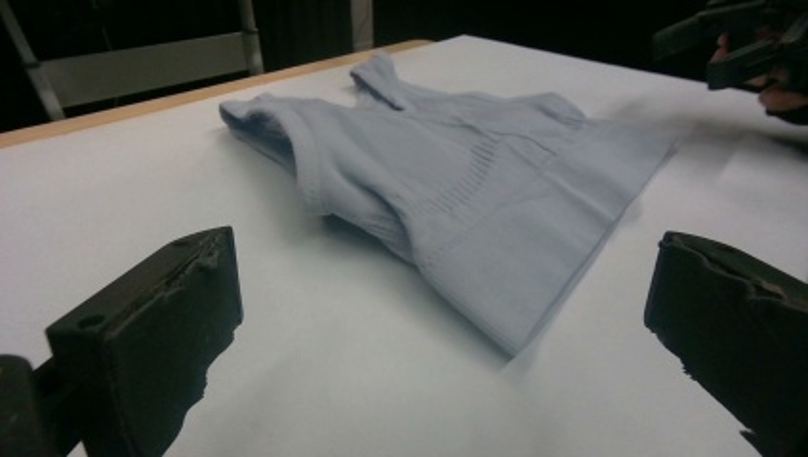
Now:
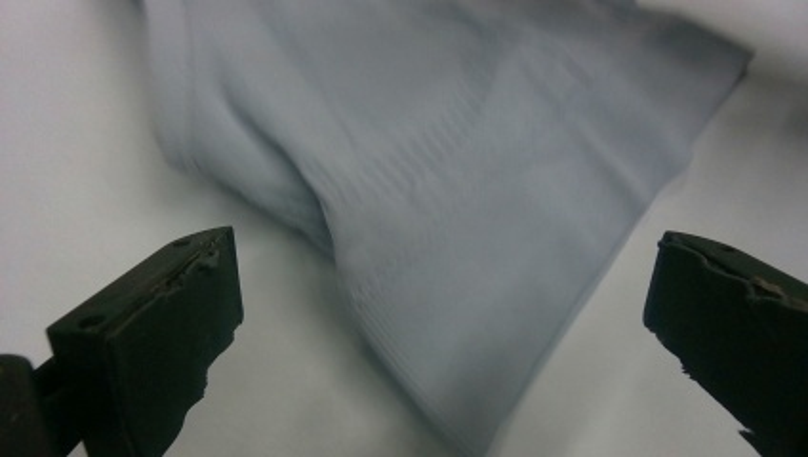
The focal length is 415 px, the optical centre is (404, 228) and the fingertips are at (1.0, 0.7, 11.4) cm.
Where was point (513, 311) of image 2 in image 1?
[526, 280]
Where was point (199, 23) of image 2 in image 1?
[320, 136]
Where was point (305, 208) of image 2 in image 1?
[389, 222]
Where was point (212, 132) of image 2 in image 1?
[332, 186]
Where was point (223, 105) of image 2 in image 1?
[337, 172]
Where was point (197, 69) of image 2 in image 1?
[322, 156]
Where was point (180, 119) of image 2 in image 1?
[314, 180]
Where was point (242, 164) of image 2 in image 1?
[351, 201]
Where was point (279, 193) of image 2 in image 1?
[373, 216]
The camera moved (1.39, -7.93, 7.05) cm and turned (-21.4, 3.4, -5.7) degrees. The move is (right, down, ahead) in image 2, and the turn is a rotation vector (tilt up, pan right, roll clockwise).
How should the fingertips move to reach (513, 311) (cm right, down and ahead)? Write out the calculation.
In image 1: (526, 280)
Lens distortion: small
Without the rotation = (526, 280) rotated by (21.4, -3.4, 5.7) degrees = (503, 134)
Shift in y = 134 − 311 = -177 px
Pixels from centre = 134 − 228 = -94 px
Depth = (focal length × move down − pixels from centre × move ahead) / shift = (415 × (-7.93) − (-94) × 7.05) / (-177) = (-3290.95 − (-662.7)) / (-177) = -2628.25 / (-177) = 14.8 cm
Right of the camera = (x − centre x) × depth / focal length = (513 − 404) × 14.8 / 415 = 3.9 cm
Down from the camera = (y − centre y) × depth / focal length = (311 − 228) × 14.8 / 415 = 3.0 cm
From the fingertips = (right, down, depth) − fingertips = (3.9, 3.0, 14.8) − (1.0, 0.7, 11.4) = (2.9, 2.3, 3.4) cm
Would closing now pinch that exact spot? no
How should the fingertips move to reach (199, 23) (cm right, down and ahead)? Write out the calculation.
In image 1: (320, 136)
Lens distortion: small
Without the rotation = (320, 136) rotated by (21.4, -3.4, 5.7) degrees = (296, -65)
Shift in x = 296 − 199 = 97 px
Pixels from centre = 296 − 404 = -108 px
Depth = (focal length × move right − pixels from centre × move ahead) / shift = (415 × 1.39 − (-108) × 7.05) / 97 = (576.85 − (-761.4)) / 97 = 1338.25 / 97 = 13.8 cm
Right of the camera = (x − centre x) × depth / focal length = (199 − 404) × 13.8 / 415 = -6.8 cm
Down from the camera = (y − centre y) × depth / focal length = (23 − 228) × 13.8 / 415 = -6.8 cm
From the fingertips = (right, down, depth) − fingertips = (-6.8, -6.8, 13.8) − (1.0, 0.7, 11.4) = (-7.8, -7.5, 2.4) cm
Would closing now pinch that exact spot? no
